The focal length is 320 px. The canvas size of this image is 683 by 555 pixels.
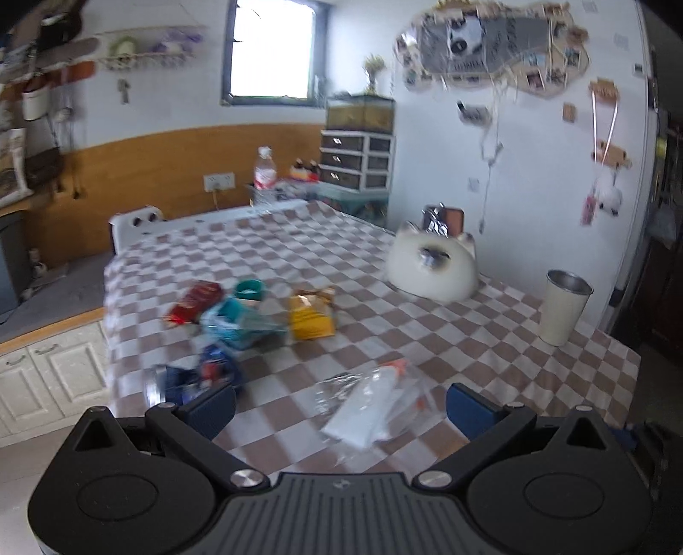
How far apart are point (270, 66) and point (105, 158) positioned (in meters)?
1.02

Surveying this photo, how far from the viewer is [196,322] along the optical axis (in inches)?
15.78

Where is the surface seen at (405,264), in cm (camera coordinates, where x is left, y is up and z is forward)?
(-10.9, 7.9, 52.4)

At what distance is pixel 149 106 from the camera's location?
1.07 meters

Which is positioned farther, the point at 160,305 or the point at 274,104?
the point at 274,104

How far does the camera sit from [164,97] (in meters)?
1.09

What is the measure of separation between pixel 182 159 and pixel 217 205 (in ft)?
1.05

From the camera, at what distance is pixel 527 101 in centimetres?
79.5

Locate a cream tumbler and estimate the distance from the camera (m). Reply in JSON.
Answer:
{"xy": [564, 312], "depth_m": 0.381}

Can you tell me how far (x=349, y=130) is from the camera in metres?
1.30

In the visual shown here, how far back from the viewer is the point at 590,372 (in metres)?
0.35

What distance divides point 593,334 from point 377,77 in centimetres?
142.9

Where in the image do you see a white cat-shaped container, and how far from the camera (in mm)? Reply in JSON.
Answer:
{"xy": [433, 267], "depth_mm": 499}

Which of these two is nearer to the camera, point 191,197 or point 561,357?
point 561,357

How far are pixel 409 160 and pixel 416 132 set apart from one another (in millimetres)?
141

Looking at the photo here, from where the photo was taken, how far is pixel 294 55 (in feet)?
4.67

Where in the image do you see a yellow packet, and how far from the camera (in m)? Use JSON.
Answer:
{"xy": [310, 317], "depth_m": 0.402}

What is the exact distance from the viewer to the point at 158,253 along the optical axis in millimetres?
648

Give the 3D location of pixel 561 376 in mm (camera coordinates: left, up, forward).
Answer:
(-297, -87, 350)

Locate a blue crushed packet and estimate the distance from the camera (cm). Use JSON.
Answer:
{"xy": [200, 376], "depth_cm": 28.1}

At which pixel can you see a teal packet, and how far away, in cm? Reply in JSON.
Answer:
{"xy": [234, 320], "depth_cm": 34.4}

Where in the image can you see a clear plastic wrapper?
(371,406)

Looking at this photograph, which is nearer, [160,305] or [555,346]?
[555,346]
